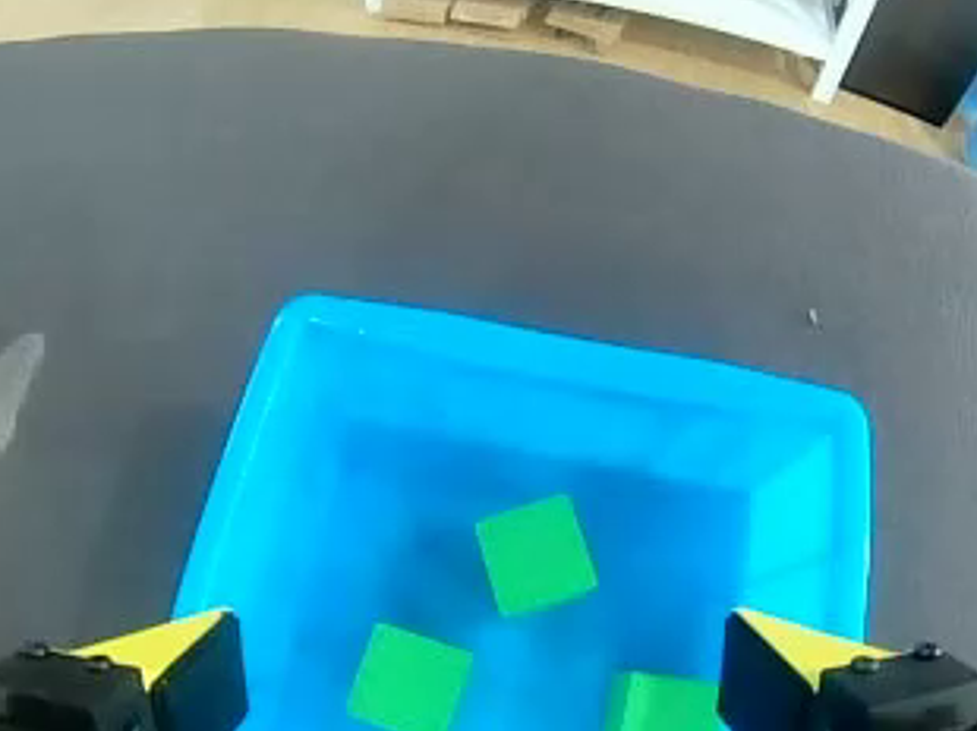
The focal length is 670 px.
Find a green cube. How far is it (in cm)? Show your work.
Pixel: (537, 559)
Edge pixels: (519, 507), (550, 603)
Apparent span = sqrt((550 - 519)**2 + (603 - 507)**2) = 101 px
Actual span ~ 2.9 cm
Distance from the camera = focal length * actual span / apparent span = 670 * 2.9 / 101 = 19.2 cm
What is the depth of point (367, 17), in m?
1.387
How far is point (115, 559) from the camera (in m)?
0.219
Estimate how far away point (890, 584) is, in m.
0.215
